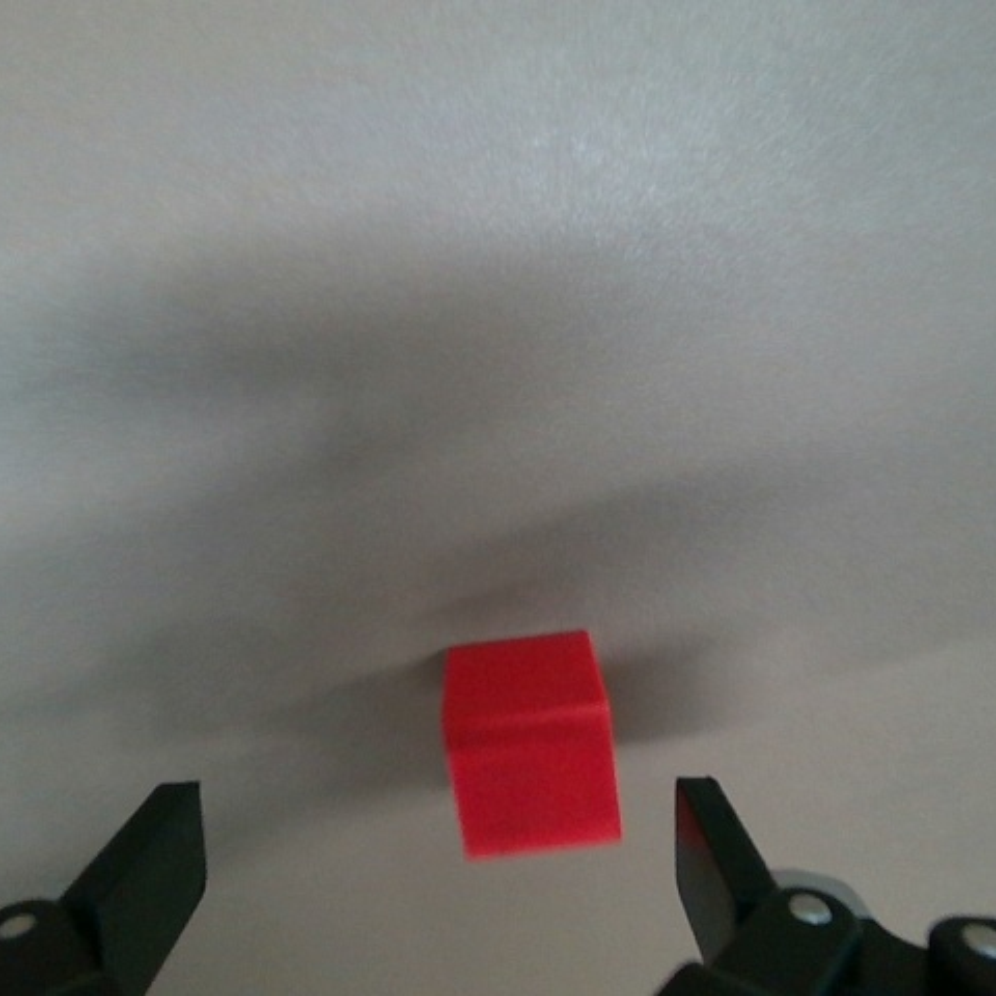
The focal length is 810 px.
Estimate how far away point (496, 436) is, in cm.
18.2
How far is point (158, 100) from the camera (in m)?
0.160
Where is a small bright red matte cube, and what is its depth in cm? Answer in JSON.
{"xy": [532, 739], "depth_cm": 16.6}
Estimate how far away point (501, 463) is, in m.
0.183
